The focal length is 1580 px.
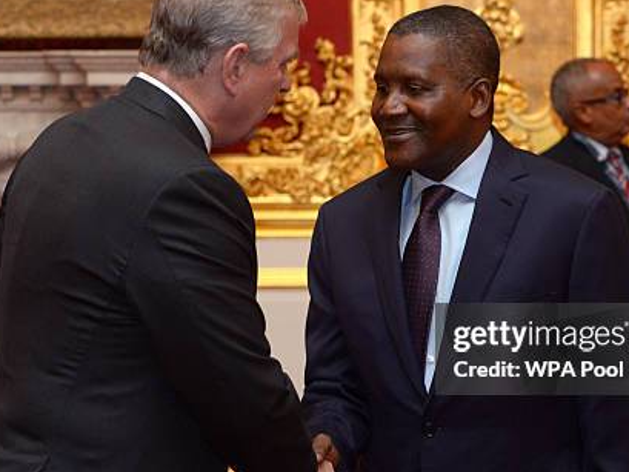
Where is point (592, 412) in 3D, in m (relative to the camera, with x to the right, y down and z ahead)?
(0.48, 0.30, 2.71)

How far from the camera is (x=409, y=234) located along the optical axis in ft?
9.47

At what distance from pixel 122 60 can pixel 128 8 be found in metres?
0.20

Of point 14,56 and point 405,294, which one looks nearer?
point 405,294

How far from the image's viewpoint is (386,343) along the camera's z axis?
111 inches

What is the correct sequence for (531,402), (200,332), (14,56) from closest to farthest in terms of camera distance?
1. (200,332)
2. (531,402)
3. (14,56)

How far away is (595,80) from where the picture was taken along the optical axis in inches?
202

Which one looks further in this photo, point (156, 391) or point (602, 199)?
point (602, 199)

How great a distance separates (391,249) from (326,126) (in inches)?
115

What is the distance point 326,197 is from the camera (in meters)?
5.76

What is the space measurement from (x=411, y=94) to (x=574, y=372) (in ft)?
1.87

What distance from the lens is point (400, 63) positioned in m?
2.81

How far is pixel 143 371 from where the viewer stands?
7.45 ft

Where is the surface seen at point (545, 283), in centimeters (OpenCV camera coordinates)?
(40, 8, 275)

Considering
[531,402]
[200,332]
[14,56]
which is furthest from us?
[14,56]

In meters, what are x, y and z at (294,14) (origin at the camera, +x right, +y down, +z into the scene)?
(-0.03, -0.35, 2.49)

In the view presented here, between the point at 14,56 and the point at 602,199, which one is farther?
the point at 14,56

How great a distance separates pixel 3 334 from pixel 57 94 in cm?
349

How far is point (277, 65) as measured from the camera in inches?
97.3

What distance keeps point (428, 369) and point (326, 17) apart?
10.4ft

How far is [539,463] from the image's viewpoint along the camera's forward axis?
107 inches

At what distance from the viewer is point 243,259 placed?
231 centimetres

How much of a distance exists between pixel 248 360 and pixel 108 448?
234 millimetres
